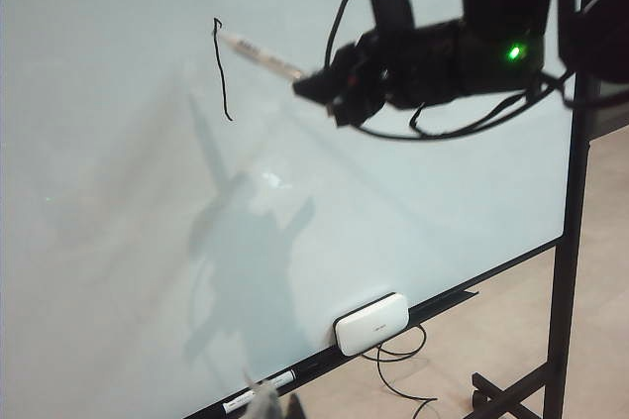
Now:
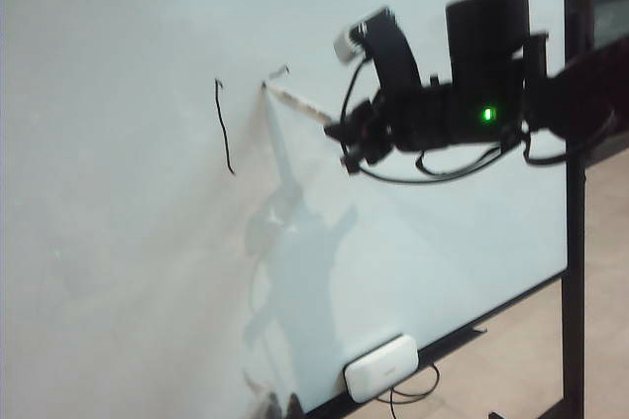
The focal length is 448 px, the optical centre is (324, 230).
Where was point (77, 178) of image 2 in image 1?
[68, 114]
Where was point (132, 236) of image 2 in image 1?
[124, 178]
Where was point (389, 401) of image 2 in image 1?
[376, 358]
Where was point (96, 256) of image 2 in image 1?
[87, 196]
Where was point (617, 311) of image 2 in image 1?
[606, 283]
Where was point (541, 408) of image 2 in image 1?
[523, 371]
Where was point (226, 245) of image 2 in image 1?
[221, 193]
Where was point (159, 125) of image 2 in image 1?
[154, 62]
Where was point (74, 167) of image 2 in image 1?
[64, 103]
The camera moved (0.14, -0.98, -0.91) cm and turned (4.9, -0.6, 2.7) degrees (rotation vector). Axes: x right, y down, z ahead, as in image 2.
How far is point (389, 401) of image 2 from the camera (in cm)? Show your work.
In image 1: (376, 358)
Lens distortion: small
Corrected for the turn = (376, 358) rotated by (-4.9, 0.6, -2.7) degrees = (389, 398)
Shift in y = 398 - 401 = -3 px, too small to triangulate
Depth by eye ~ 160.6 cm
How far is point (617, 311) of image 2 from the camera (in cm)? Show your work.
In image 1: (606, 283)
Lens distortion: small
Corrected for the turn = (606, 283) rotated by (-4.9, 0.6, -2.7) degrees = (619, 309)
Shift in x = 619 - 617 = 2 px, too small to triangulate
Depth by eye ~ 184.5 cm
